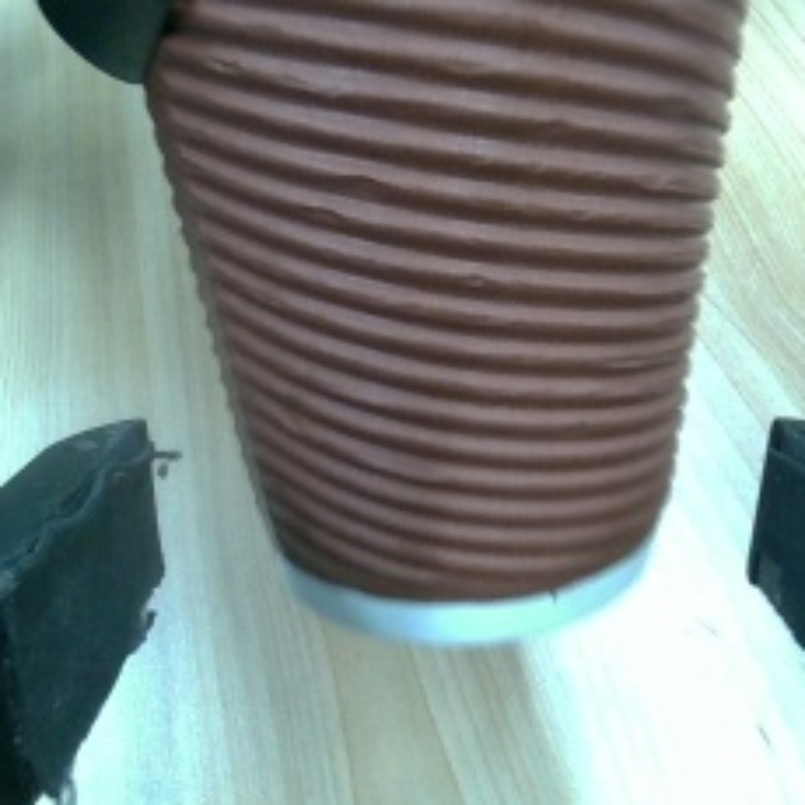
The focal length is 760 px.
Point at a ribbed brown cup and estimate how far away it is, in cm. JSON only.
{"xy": [442, 159], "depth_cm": 7.4}
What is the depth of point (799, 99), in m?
0.272
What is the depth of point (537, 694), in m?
0.178
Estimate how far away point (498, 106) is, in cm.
7.2
